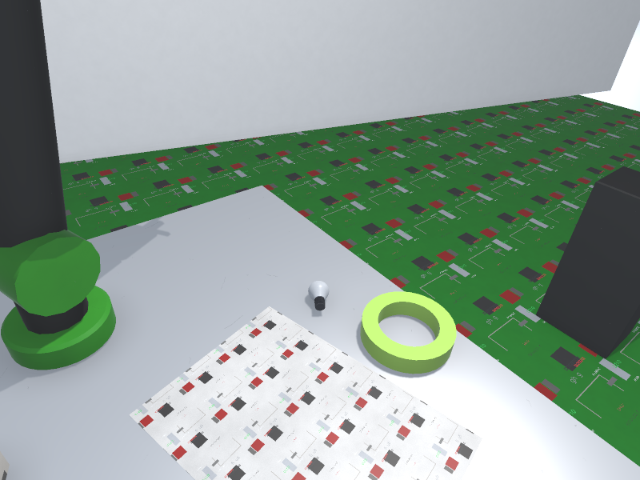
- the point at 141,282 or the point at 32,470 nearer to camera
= point at 32,470
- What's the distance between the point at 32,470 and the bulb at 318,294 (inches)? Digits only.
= 13.7
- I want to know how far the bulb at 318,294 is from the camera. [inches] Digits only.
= 23.2
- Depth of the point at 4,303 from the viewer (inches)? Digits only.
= 22.9
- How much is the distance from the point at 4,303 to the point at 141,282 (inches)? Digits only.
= 6.6
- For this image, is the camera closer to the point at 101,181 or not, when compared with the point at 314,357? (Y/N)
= N
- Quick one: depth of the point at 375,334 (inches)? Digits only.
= 21.0
